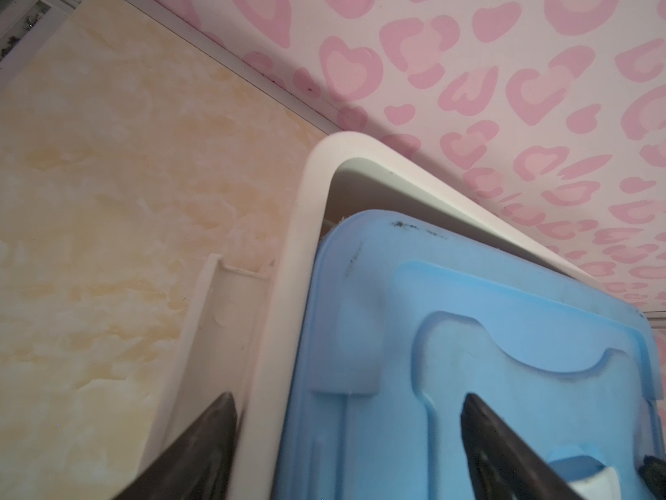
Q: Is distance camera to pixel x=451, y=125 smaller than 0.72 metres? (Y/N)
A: Y.
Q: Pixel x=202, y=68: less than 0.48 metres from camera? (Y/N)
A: Y.
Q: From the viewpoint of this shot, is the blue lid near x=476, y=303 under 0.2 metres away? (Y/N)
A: Y.
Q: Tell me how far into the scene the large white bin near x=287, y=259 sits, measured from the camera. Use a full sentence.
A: The camera is separated from the large white bin near x=287, y=259 by 0.098 metres.
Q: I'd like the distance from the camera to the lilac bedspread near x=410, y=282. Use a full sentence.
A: I'd need a view that shows the lilac bedspread, and this one doesn't.
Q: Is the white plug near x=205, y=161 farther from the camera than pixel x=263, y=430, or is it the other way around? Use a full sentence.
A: The camera can't see the white plug from here.
